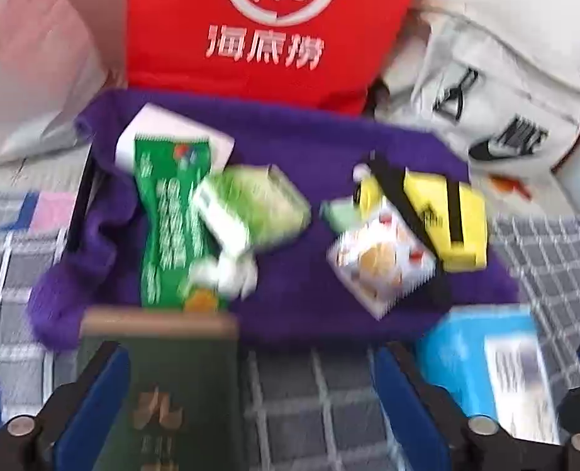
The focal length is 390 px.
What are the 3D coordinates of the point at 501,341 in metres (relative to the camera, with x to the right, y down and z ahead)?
(0.144, 0.069, 0.226)

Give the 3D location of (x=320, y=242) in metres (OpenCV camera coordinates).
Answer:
(0.024, 0.005, 0.299)

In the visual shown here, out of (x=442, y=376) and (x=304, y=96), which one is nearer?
(x=442, y=376)

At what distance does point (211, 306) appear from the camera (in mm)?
240

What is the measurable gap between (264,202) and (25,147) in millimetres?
194

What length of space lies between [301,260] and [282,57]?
6.63 inches

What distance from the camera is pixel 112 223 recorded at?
23.2cm

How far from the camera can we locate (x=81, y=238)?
0.211m

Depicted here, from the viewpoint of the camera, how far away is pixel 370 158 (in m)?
0.302

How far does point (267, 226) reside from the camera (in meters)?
0.251

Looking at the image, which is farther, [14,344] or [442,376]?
[442,376]

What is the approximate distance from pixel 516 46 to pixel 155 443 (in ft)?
1.506

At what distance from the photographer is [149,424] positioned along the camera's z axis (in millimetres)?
142

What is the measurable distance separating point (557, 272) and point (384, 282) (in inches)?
11.31

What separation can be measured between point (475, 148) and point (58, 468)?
0.452 meters

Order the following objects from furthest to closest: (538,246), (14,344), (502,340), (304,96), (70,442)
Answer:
(538,246) > (304,96) > (502,340) > (14,344) > (70,442)

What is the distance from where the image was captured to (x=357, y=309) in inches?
10.79

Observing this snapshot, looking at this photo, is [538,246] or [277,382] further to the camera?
[538,246]

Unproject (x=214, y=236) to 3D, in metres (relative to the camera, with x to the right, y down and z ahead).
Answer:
(-0.049, 0.001, 0.249)

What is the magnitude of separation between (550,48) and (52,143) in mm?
682

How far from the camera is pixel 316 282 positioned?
0.276 meters

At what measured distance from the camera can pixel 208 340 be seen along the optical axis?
0.174 metres

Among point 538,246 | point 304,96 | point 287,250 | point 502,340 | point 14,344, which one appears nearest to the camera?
point 14,344
